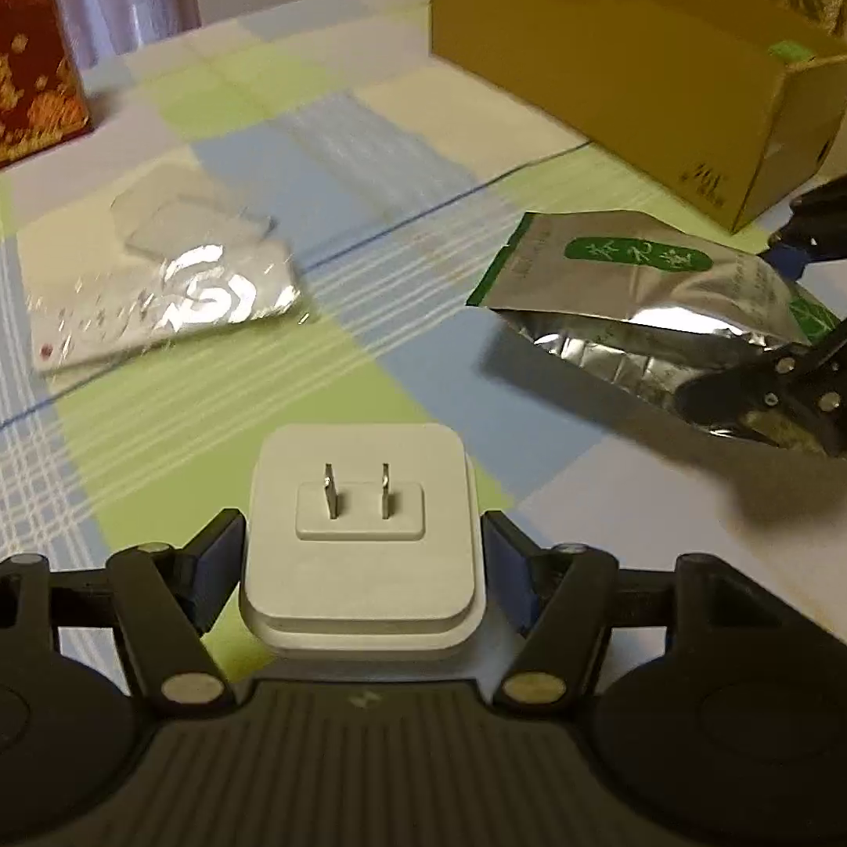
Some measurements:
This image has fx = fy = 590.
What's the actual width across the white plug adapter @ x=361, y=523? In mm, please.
My estimate is 55 millimeters.
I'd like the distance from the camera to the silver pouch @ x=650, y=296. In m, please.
Roughly 0.200 meters from the viewpoint.
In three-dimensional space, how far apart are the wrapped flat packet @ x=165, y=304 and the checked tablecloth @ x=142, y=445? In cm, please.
Roughly 7.4 centimeters in a straight line.
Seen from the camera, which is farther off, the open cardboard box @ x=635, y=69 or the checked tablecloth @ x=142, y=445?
The open cardboard box is further.
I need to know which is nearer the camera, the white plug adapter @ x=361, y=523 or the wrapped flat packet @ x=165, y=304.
It looks like the white plug adapter is nearer.
